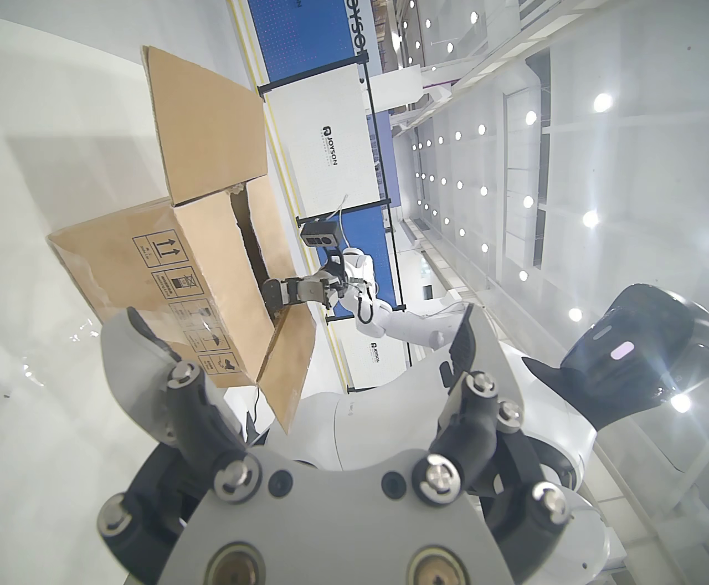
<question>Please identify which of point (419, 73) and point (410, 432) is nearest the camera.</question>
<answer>point (410, 432)</answer>
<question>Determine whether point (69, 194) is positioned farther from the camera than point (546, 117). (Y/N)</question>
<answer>N</answer>
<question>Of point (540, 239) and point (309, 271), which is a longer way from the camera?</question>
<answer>point (540, 239)</answer>
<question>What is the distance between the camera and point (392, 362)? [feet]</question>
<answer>12.8 ft</answer>
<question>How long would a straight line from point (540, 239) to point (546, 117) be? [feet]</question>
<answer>6.9 ft</answer>
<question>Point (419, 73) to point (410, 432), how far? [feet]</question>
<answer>19.1 ft</answer>
